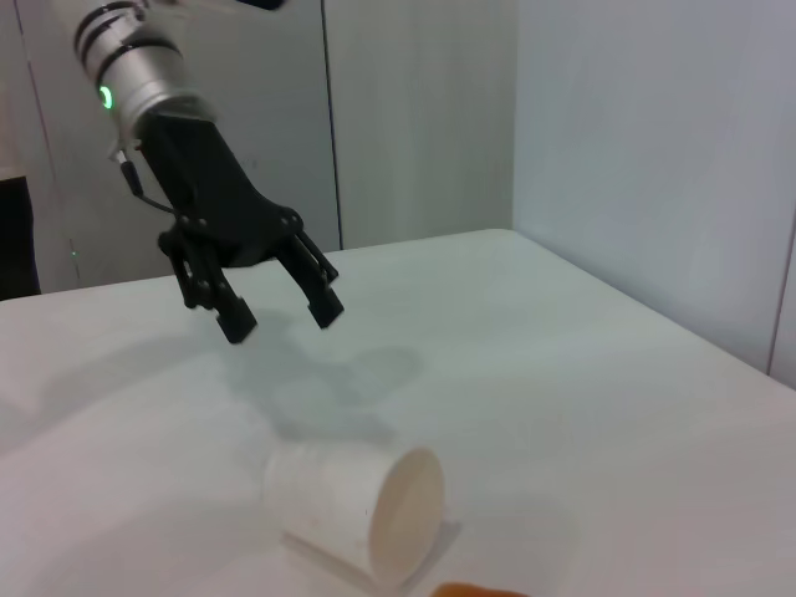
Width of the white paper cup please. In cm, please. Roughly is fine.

7

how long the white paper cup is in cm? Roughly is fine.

10

